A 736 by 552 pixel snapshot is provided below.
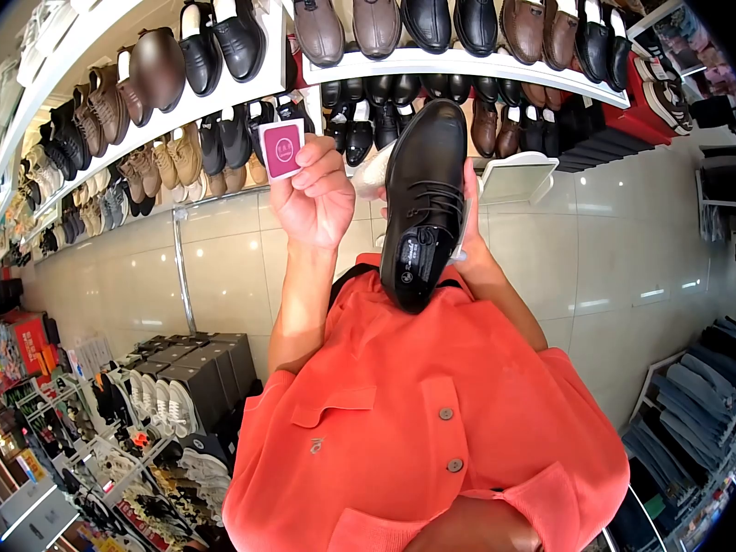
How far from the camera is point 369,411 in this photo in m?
0.227

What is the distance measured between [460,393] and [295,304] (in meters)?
0.208

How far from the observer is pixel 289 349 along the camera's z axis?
13.54 inches

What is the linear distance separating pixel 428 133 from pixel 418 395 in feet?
0.999

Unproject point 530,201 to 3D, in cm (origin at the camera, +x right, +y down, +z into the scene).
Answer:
(88.3, -40.8, 131.4)

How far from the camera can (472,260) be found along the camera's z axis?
374 millimetres

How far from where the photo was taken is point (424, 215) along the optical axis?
29.7cm

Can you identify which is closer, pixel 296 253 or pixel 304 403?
pixel 304 403

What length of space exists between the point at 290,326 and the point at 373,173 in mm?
227

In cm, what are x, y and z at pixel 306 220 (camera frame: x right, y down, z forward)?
(-5.9, -5.4, 26.6)

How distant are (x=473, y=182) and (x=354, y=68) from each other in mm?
387

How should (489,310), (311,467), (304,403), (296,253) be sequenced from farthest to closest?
(489,310)
(296,253)
(304,403)
(311,467)

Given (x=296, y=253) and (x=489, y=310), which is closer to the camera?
(x=296, y=253)

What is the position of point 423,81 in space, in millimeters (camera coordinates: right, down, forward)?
(214, -718, 851)

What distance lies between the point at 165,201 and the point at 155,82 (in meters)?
1.008

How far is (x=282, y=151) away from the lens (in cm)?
20.2

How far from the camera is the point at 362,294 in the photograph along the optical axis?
1.369 feet

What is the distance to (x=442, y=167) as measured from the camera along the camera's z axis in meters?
0.325

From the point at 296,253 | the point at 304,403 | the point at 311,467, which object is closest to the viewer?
the point at 311,467

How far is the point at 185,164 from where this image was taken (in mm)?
867

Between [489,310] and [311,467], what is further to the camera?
[489,310]

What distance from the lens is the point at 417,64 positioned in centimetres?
48.8

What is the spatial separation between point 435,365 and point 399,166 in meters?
0.244
